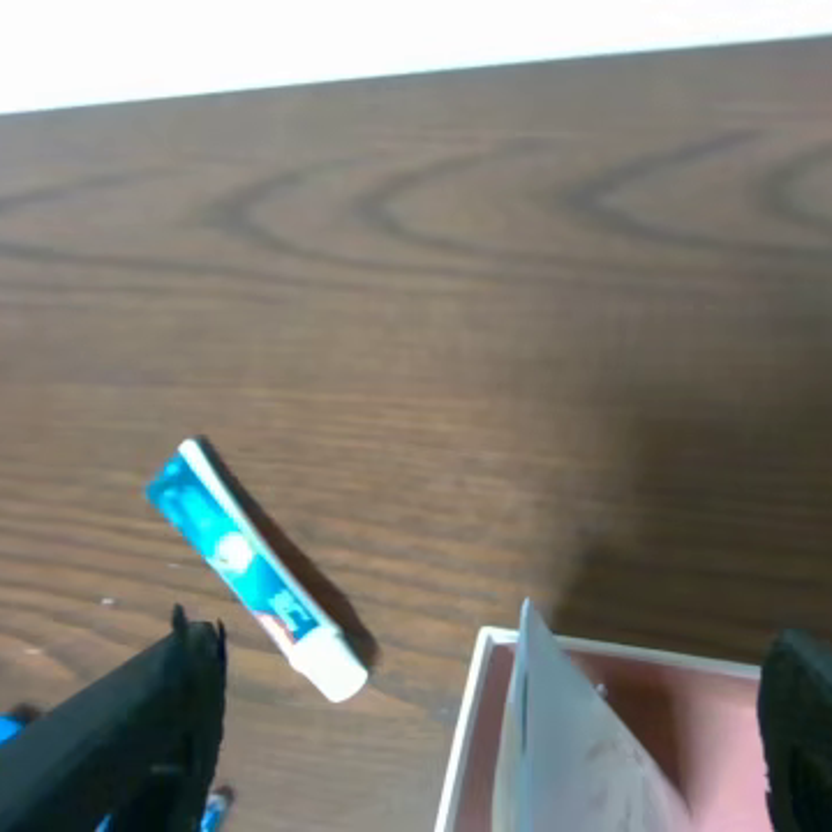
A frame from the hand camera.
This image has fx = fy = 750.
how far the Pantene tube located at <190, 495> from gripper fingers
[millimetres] 272 mm
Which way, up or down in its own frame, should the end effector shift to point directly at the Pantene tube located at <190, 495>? down
